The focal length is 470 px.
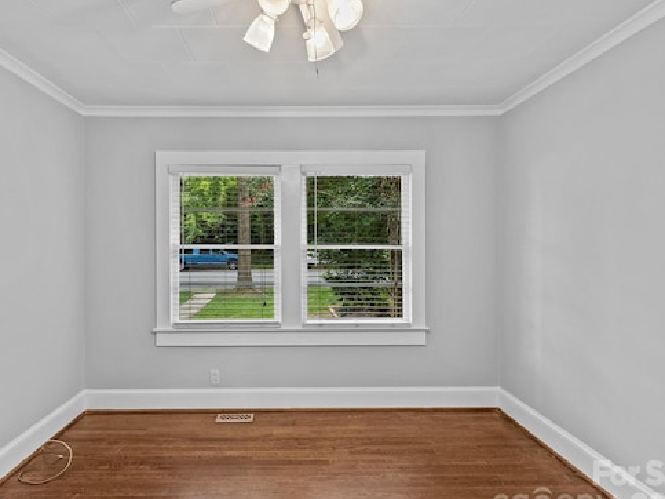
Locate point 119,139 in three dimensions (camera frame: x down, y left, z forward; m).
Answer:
(-0.90, 1.76, 3.73)

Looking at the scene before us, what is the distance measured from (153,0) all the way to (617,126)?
2.47m

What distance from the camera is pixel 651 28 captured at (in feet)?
7.95

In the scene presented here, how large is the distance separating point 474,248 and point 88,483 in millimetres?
3241

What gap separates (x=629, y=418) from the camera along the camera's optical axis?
2.60 m

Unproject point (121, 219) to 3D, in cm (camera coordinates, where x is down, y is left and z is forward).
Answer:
(-25, 174, 375)

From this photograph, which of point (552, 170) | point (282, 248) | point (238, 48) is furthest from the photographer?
point (282, 248)

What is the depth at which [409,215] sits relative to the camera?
3.99 meters

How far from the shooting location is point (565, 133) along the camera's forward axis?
312cm

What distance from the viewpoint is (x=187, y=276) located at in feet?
12.6

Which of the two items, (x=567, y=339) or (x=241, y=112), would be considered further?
(x=241, y=112)

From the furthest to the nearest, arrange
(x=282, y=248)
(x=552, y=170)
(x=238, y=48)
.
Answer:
(x=282, y=248)
(x=552, y=170)
(x=238, y=48)

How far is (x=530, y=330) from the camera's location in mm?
3565

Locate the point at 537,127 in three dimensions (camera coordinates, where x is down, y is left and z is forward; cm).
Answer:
(-86, -143, 343)

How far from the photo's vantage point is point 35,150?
3016 millimetres

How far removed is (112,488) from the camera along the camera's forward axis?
8.50ft

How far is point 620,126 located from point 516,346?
1796 millimetres

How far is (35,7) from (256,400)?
3.06 m

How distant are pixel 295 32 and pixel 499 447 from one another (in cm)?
294

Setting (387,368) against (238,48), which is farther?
(387,368)

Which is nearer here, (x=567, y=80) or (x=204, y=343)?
(x=567, y=80)

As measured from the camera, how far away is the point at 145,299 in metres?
3.78

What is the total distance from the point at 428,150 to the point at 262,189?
1419 millimetres
